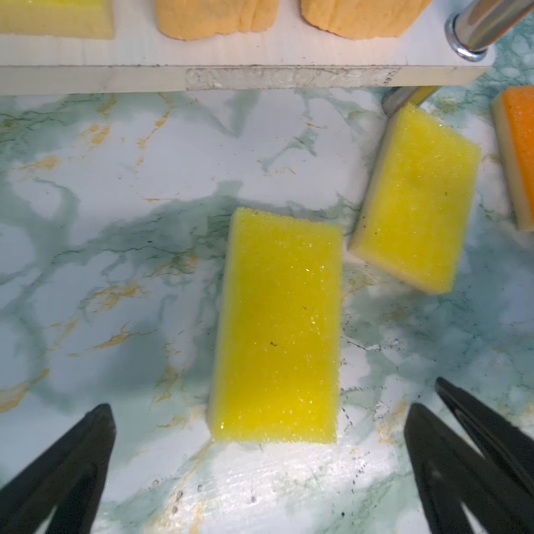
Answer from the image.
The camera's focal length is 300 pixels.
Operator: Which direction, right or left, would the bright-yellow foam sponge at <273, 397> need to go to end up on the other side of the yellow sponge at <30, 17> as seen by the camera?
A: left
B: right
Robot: A
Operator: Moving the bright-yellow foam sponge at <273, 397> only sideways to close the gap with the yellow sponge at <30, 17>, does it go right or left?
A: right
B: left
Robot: B
